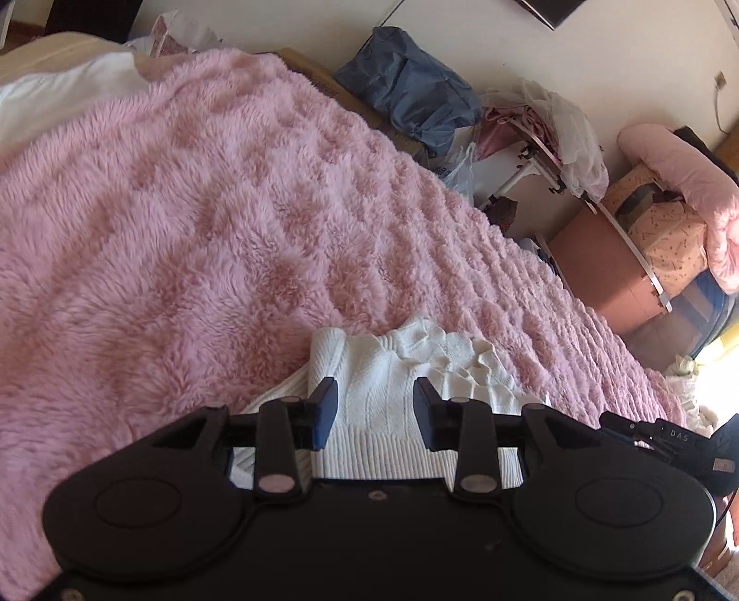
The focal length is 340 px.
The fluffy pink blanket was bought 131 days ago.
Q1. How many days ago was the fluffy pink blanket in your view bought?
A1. The fluffy pink blanket was bought 131 days ago.

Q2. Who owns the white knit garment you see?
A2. I can't tell from the photo.

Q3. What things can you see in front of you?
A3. I can see a fluffy pink blanket, a white knit garment, a blue-grey bag, some piled-up bags and bedding, and a black gripper.

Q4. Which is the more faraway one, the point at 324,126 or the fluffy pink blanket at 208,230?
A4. the point at 324,126

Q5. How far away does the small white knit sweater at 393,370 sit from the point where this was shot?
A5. 273mm

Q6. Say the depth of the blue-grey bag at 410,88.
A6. 1051mm

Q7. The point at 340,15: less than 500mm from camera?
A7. no

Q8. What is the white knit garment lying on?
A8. The white knit garment is lying on the fluffy pink blanket.

